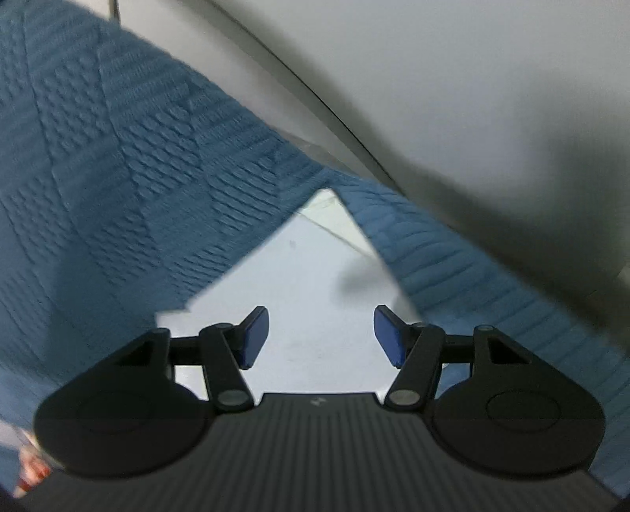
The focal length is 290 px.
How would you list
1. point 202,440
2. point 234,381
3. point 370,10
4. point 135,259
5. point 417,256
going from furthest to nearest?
point 135,259 > point 417,256 > point 370,10 > point 234,381 > point 202,440

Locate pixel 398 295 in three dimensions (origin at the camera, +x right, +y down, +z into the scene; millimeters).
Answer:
(51, 33, 183)

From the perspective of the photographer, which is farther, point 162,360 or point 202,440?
point 162,360

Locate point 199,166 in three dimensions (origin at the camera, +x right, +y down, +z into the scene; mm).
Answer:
(-95, -62, 213)

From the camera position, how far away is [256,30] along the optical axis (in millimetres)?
213

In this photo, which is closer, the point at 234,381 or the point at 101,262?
the point at 234,381

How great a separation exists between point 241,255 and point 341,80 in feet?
0.635

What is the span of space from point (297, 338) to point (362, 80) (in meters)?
0.222

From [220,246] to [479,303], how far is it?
0.223 metres

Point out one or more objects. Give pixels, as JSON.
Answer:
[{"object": "thin dark cable", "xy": [315, 95]}]

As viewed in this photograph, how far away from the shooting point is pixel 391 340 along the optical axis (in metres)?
0.107

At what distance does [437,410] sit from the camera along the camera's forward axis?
5.0 cm

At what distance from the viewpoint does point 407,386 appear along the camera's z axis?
0.200 feet

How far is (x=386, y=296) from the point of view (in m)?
0.188

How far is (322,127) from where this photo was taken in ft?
1.134

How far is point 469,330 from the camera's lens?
150 mm

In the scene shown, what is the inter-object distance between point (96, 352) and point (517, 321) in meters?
0.371

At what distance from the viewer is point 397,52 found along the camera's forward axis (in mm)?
161
